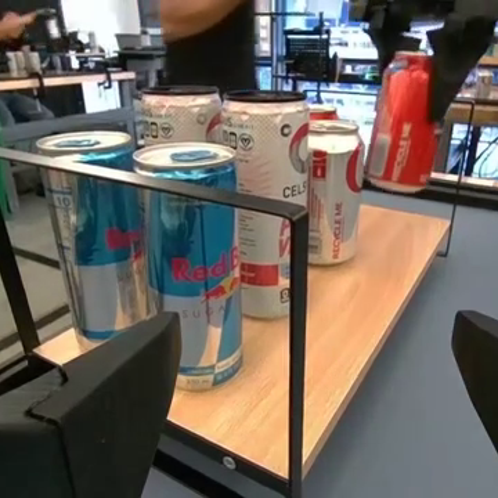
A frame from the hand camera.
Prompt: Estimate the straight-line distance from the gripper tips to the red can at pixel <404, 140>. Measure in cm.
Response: 34.1cm

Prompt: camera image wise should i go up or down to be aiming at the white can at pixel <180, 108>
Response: up

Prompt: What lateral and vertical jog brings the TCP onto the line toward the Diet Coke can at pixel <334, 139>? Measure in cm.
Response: 3.7cm to the right; 1.9cm up

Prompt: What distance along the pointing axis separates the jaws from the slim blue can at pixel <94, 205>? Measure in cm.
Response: 14.5cm

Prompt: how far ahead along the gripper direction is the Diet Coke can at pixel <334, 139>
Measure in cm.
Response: 28.4cm

